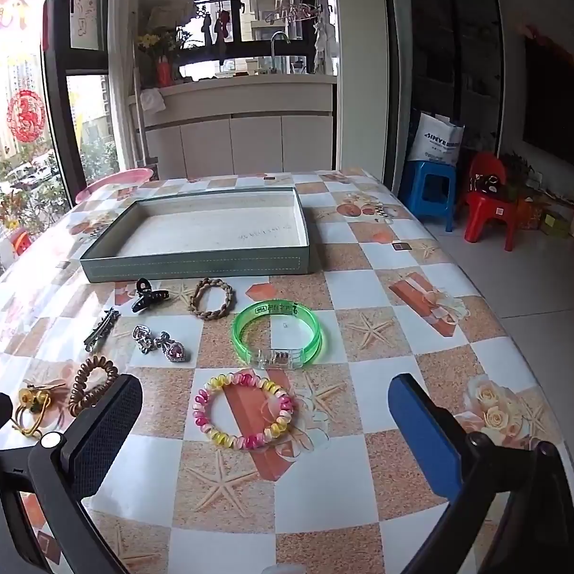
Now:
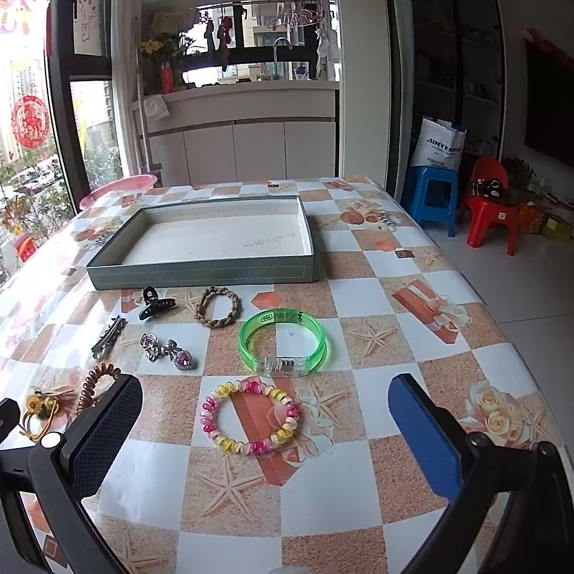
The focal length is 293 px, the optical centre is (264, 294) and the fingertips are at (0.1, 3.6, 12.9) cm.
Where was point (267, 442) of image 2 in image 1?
[261, 436]
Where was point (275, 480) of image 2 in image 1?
[269, 475]
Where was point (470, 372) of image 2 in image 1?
[468, 366]
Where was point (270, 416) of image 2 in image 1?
[264, 409]
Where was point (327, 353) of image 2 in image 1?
[322, 345]
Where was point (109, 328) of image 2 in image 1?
[101, 320]
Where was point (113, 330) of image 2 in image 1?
[106, 323]
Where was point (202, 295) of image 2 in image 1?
[196, 287]
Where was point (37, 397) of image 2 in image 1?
[30, 390]
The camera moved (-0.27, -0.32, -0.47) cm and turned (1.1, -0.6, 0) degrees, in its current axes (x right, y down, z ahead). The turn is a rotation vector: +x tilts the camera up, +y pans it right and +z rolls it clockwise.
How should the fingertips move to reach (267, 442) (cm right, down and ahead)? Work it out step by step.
Same point in image 1: (261, 436)
Lens distortion: too large to triangulate
Depth by eye ≈ 18.3 cm
Right of the camera ≈ 0.3 cm
Down from the camera ≈ 10.1 cm
From the fingertips = (right, down, depth) − fingertips = (0.3, 10.1, 18.3) − (0.1, 3.6, 12.9) = (0.2, 6.5, 5.4) cm
If I closed now, would that point be between the fingertips? no
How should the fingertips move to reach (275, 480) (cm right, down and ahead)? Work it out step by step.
Same point in image 1: (269, 475)
Lens distortion: too large to triangulate
Depth by eye ≈ 16.6 cm
Right of the camera ≈ 0.8 cm
Down from the camera ≈ 12.4 cm
From the fingertips = (right, down, depth) − fingertips = (0.8, 12.4, 16.6) − (0.1, 3.6, 12.9) = (0.7, 8.8, 3.7) cm
If I closed now, would that point be between the fingertips? no
